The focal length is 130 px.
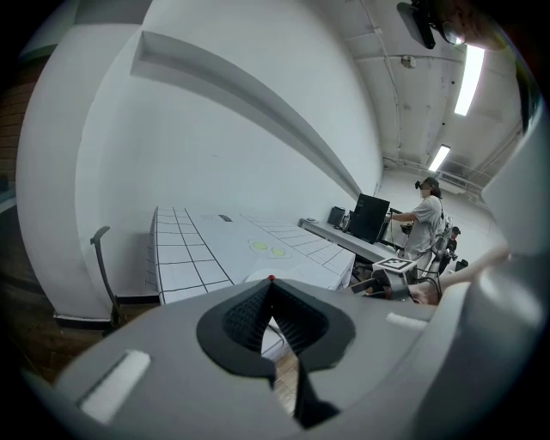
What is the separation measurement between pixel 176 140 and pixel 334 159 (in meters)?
1.33

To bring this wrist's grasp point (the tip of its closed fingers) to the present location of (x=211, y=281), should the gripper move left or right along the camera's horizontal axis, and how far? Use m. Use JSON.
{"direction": "left", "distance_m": 0.117}

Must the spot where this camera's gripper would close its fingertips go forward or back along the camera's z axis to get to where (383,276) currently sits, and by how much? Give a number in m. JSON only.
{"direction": "forward", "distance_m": 0.063}

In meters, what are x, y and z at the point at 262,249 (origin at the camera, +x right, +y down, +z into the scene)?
(-0.033, 0.099, 0.393)

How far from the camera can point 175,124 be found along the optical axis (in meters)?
0.42

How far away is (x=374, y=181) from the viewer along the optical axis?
2.71 m

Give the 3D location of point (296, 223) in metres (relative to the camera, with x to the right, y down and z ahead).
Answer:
(0.241, 0.062, 1.298)

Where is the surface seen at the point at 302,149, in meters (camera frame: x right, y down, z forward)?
(0.240, -0.572, 0.989)

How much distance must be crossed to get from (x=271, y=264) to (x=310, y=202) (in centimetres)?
111.6

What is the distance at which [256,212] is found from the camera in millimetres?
910

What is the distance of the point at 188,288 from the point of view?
0.556 feet

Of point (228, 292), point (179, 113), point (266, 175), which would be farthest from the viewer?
point (266, 175)

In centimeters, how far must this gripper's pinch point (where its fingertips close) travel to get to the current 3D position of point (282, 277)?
19.4

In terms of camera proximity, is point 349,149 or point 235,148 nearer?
point 235,148

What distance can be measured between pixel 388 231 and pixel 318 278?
1611 millimetres

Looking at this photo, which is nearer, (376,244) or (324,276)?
(324,276)

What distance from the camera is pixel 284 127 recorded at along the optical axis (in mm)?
806

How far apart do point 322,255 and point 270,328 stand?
0.38m

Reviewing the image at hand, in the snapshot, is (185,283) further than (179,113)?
No

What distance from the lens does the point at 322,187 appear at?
4.568 ft

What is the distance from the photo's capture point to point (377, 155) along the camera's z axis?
7.788 feet

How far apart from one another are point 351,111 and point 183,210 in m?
1.86

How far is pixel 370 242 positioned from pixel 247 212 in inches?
49.17

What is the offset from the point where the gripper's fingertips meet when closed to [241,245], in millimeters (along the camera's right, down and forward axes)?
(-102, 30, 270)

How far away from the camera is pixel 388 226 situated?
4.203ft

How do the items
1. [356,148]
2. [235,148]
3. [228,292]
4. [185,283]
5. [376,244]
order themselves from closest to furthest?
[228,292] → [185,283] → [235,148] → [376,244] → [356,148]

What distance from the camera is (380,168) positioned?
2933 mm
